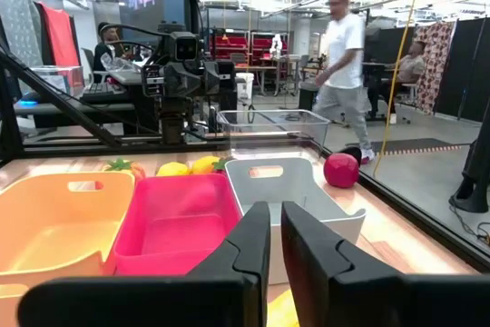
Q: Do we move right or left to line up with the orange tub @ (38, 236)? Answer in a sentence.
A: With the gripper as reference, the orange tub @ (38, 236) sits to the left.
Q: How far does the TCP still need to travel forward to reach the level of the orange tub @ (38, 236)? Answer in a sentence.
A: The approach depth from the fingertips to the orange tub @ (38, 236) is about 23 centimetres.
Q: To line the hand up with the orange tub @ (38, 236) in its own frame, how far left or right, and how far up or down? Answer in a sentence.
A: To center the orange tub @ (38, 236) on the tool axis, the gripper moves 28 centimetres left and 16 centimetres down.
